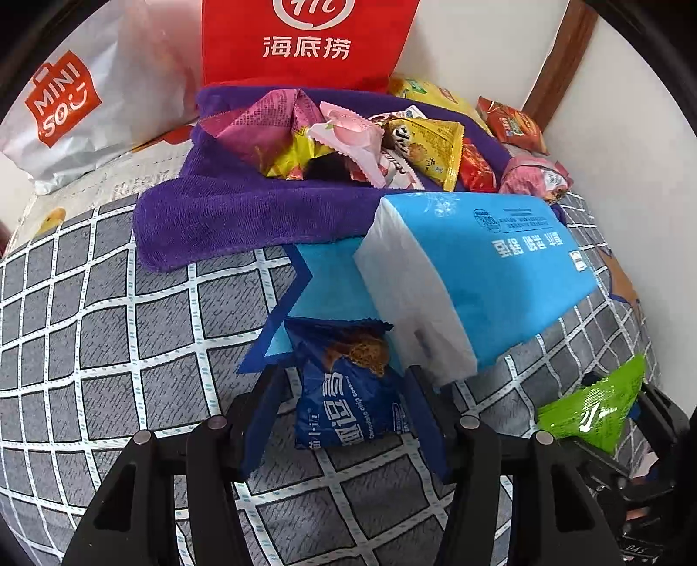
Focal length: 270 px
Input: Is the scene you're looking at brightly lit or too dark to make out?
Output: Brightly lit
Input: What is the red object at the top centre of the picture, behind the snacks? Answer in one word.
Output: Bag
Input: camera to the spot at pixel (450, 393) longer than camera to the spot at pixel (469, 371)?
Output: yes
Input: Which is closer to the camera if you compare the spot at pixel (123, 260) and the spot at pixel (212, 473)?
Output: the spot at pixel (212, 473)
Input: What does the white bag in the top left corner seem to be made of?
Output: Thin plastic
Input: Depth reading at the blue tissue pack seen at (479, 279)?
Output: 3.8 in
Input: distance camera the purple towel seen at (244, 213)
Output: 5.0 in
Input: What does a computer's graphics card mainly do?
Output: Renders images for display
